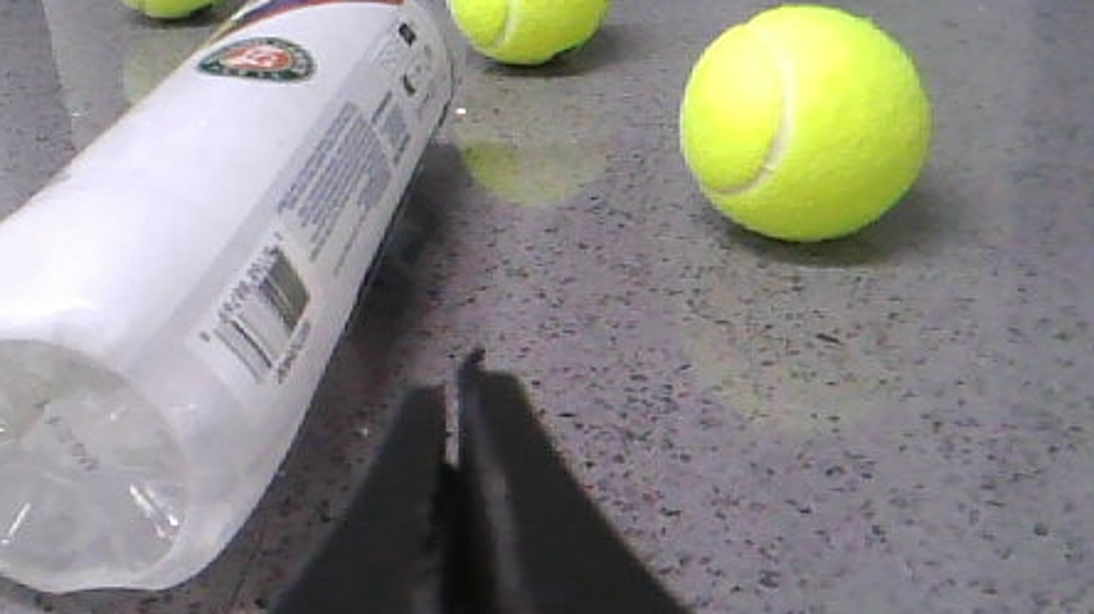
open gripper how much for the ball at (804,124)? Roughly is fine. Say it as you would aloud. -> Seven centimetres.
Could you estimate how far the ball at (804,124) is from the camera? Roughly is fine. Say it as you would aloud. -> Thirty-two centimetres.
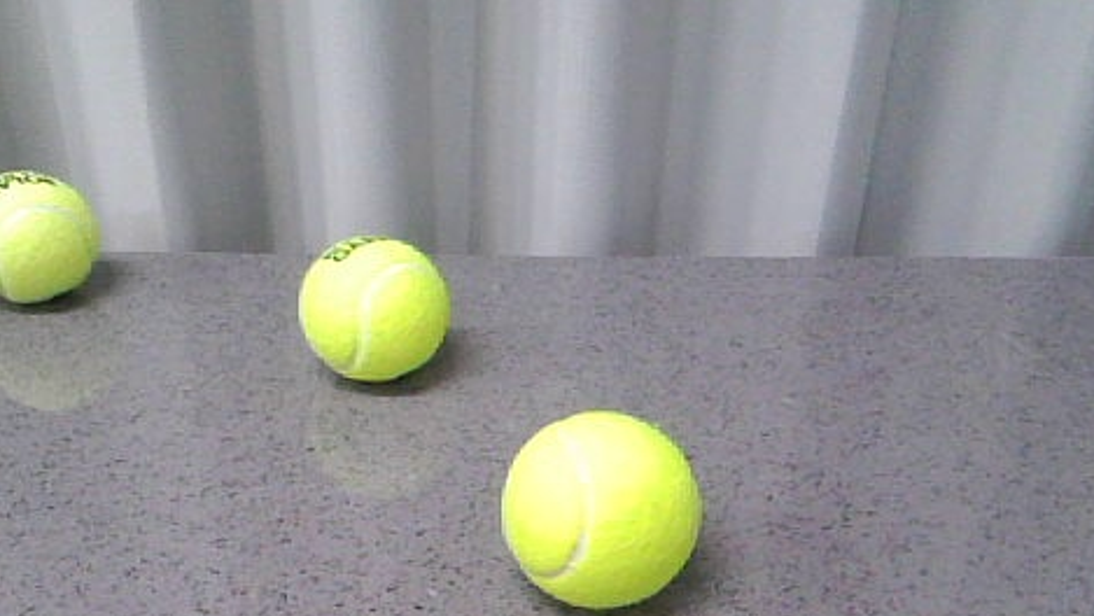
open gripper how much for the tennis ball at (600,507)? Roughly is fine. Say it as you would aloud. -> Seven centimetres.
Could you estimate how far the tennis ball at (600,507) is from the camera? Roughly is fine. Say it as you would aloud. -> Thirty-six centimetres.
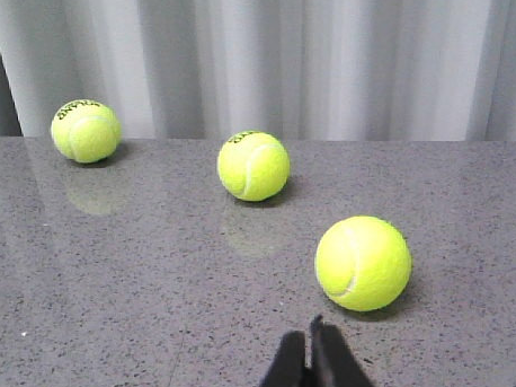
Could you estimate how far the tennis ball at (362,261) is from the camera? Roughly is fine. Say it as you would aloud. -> Thirty-six centimetres.
